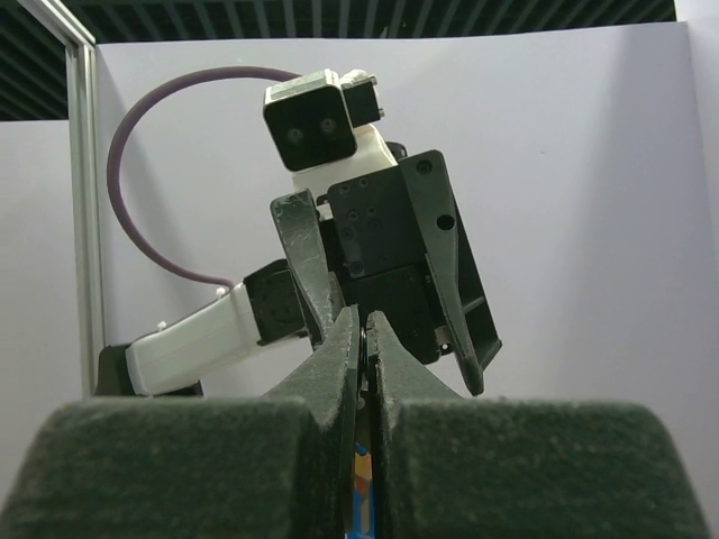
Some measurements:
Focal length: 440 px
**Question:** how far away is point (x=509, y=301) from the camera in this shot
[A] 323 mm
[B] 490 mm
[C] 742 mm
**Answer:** C

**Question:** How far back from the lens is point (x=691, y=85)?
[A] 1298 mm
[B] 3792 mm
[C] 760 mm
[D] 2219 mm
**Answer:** C

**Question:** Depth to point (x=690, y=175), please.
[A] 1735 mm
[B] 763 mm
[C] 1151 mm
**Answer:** B

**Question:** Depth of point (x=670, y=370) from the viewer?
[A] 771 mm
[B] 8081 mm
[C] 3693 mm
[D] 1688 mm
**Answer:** A

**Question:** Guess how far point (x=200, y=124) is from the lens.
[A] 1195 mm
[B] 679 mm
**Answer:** B

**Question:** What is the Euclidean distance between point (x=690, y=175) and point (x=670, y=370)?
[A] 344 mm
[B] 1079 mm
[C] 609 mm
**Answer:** A

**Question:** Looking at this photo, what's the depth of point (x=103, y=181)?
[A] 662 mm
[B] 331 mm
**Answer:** A

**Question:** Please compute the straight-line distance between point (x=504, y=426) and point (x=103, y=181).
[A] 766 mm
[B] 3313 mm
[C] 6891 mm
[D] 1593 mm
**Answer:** A

